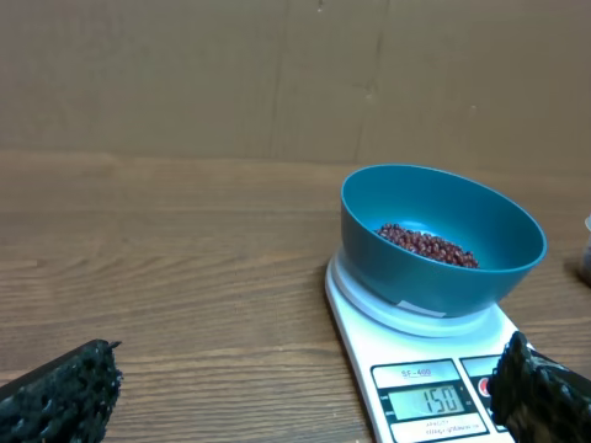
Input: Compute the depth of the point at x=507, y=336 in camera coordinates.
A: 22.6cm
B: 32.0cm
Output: B
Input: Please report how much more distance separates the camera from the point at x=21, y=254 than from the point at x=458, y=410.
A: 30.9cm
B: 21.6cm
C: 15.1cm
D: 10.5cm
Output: D
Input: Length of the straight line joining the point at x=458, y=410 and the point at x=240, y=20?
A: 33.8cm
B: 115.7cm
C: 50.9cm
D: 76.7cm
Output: C
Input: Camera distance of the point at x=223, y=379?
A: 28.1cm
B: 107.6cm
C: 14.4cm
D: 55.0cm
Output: A
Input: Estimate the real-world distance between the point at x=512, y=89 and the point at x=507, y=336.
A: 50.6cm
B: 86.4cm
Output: A
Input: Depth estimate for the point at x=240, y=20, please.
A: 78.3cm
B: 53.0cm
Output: B
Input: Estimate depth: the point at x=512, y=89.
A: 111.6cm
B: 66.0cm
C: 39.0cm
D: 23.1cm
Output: B
